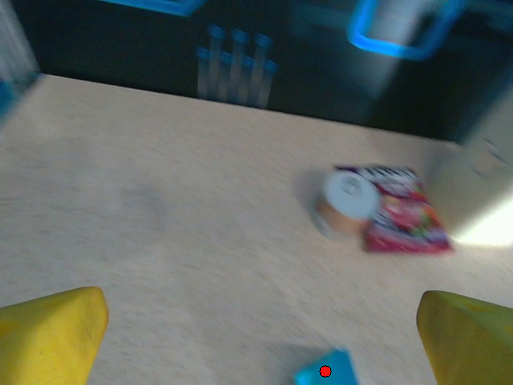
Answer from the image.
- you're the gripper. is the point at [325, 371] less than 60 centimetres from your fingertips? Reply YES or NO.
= YES.
